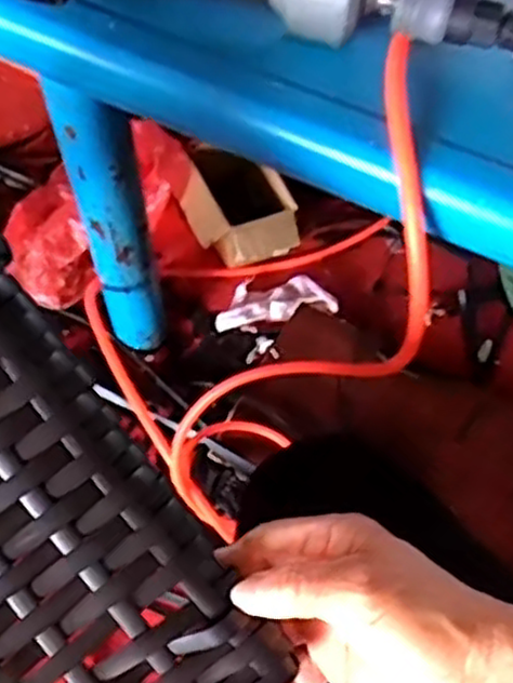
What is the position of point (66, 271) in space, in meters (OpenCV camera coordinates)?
(-0.217, -0.076, 0.920)

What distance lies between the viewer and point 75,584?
0.963ft

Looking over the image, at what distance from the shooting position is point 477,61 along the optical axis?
43.0 centimetres

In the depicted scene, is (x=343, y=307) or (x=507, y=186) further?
(x=343, y=307)

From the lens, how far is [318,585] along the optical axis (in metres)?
0.287

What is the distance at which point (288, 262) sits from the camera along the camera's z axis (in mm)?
970

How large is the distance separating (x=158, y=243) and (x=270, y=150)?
610 mm

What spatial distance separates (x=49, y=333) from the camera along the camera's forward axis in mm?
312

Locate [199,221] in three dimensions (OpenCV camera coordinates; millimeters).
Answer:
(-64, -133, 918)

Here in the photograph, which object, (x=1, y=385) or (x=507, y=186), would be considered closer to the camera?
(x=1, y=385)

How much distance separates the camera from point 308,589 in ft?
0.946

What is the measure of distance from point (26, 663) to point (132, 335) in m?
0.599

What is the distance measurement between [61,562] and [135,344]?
59.7 centimetres

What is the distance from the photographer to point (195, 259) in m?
0.994

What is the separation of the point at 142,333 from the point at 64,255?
12.6 centimetres

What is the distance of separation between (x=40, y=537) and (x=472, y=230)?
0.259m

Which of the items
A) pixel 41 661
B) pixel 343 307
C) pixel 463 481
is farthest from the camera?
pixel 343 307

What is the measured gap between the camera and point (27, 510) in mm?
292

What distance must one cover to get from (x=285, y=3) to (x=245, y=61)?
34 millimetres

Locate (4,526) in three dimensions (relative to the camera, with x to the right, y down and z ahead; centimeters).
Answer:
(-9.4, 7.0, 29.0)

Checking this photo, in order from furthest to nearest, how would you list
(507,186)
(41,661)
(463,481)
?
1. (463,481)
2. (507,186)
3. (41,661)

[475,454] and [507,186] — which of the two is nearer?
[507,186]

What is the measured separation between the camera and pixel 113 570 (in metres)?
0.298
